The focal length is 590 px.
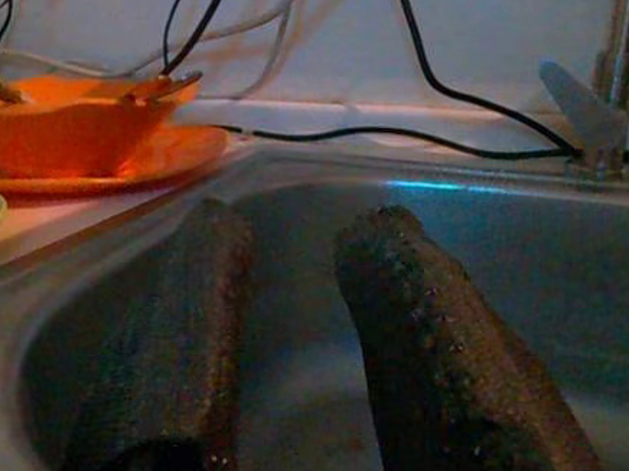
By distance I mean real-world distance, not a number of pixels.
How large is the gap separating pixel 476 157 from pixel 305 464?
0.256m

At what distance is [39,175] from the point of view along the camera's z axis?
1.129 feet

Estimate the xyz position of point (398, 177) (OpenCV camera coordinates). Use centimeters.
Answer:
(5.9, -4.1, 41.4)

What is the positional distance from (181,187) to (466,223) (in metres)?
0.195

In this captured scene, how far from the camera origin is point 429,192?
40.7 centimetres

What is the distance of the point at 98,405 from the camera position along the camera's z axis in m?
0.062

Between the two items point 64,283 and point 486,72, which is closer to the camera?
point 64,283

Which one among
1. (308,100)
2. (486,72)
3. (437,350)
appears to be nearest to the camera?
(437,350)

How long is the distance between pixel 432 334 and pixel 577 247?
14.03 inches

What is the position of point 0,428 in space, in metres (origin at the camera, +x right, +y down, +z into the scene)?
(-0.082, 0.050, 0.148)

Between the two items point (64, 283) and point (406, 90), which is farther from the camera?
point (406, 90)

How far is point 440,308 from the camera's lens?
7.1 cm

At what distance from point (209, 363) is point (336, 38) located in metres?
0.446

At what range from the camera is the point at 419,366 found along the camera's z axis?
0.070 m

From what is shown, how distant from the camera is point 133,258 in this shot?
27.4 centimetres

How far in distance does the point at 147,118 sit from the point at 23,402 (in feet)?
0.716

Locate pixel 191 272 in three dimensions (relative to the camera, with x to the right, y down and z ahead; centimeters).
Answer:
(-1.6, 0.5, 7.6)

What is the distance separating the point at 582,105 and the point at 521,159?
0.081 metres

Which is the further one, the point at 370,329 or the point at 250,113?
the point at 250,113

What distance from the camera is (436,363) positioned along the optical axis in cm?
6.7

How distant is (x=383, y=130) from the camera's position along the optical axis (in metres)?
0.482

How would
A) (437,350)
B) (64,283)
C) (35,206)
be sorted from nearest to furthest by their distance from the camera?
(437,350)
(64,283)
(35,206)

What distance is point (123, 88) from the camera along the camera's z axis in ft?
1.425
